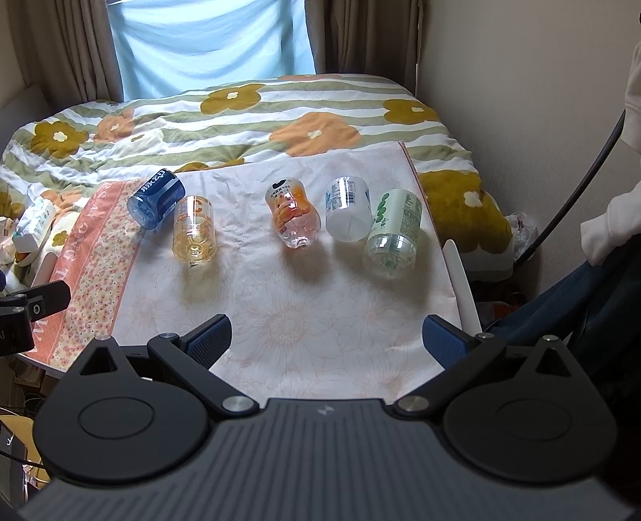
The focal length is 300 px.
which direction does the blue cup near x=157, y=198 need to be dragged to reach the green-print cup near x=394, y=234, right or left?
right

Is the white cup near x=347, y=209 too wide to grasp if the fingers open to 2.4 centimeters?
yes

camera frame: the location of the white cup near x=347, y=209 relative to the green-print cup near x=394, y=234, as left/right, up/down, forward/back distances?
left: 5.0 centimeters; up: 3.2 centimeters; forward: 3.5 centimeters

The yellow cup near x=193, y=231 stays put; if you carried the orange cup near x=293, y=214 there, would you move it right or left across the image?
left

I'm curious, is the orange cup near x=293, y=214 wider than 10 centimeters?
no

